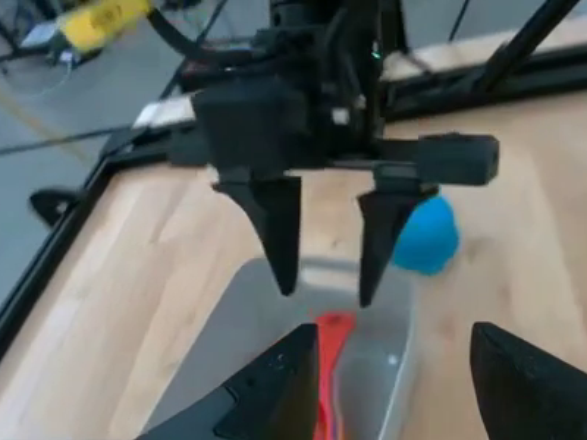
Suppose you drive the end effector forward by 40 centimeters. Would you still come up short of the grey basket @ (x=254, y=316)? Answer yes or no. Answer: no
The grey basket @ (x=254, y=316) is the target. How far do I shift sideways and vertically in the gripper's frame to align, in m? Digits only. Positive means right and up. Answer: (-0.086, -0.105)
